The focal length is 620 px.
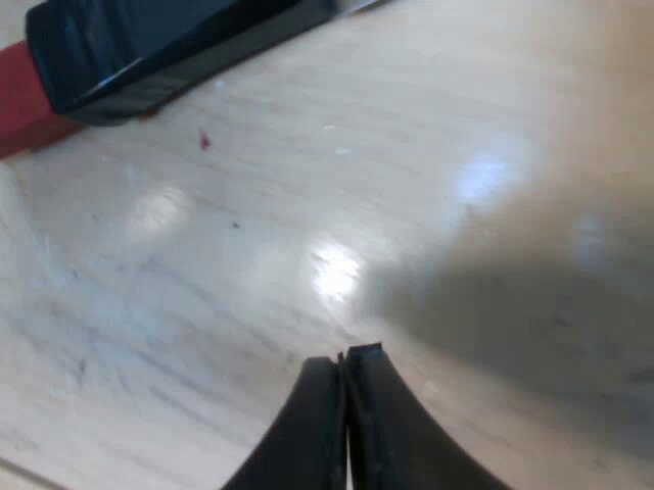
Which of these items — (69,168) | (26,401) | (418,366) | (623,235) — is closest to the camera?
(623,235)

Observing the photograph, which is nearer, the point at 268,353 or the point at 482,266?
the point at 482,266

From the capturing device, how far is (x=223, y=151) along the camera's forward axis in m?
0.166

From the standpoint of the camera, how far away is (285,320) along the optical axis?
170 mm

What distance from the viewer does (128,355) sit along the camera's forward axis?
0.190 meters

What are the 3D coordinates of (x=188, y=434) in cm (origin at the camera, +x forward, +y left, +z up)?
(18.8, 4.4, -5.3)

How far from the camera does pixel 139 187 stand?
0.177m

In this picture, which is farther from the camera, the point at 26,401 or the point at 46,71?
the point at 26,401

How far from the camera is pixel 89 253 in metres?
0.187

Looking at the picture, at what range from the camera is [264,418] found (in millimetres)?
178

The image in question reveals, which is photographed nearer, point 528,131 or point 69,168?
point 528,131

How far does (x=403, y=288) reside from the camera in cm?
15.8

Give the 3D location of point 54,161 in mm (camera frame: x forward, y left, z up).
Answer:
(185, 83, 28)

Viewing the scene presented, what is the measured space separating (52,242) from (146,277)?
34 millimetres

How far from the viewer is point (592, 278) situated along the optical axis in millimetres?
143

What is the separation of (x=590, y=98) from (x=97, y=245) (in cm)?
13.8

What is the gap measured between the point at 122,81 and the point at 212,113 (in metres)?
0.027

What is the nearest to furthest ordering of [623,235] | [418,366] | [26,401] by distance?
[623,235] < [418,366] < [26,401]

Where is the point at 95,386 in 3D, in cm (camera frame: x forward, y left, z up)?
(19.5, 7.5, -4.1)

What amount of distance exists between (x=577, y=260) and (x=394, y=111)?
5.5 centimetres

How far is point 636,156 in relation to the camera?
13.5 centimetres

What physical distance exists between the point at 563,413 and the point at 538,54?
0.084m

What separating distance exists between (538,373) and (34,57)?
140 mm
